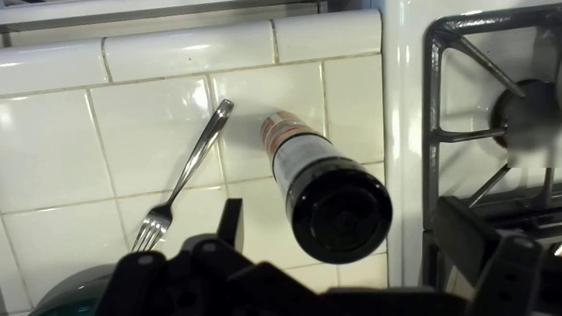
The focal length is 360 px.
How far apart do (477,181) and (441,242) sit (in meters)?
0.329

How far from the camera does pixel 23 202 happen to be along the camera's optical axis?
34.6 cm

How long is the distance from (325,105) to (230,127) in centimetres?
9.8

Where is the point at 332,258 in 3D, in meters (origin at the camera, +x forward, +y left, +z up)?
(0.155, -0.022, -0.044)

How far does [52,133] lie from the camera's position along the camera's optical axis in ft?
1.100

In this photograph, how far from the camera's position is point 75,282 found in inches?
14.62

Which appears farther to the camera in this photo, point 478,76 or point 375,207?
point 478,76

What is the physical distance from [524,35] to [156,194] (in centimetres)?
42.4

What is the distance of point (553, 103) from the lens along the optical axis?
0.389m

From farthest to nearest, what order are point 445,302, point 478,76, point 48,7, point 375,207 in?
point 478,76 > point 48,7 > point 375,207 > point 445,302

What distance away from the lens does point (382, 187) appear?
0.155 meters

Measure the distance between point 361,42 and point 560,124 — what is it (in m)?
0.241

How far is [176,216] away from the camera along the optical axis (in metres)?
0.369

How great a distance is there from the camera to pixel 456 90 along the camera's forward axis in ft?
1.341

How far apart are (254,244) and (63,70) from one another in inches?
9.86

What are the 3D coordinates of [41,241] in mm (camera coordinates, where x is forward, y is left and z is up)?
(357, 243, -85)

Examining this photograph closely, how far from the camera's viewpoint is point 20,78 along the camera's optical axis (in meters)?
0.320

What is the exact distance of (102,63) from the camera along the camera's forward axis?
0.326 metres

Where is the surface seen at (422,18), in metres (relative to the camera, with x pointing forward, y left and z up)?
(0.357, -0.138, 0.137)

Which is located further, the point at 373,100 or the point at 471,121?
the point at 471,121

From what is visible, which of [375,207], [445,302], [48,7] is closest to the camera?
[445,302]

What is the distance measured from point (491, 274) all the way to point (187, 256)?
8.7cm

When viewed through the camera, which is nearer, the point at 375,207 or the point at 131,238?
the point at 375,207
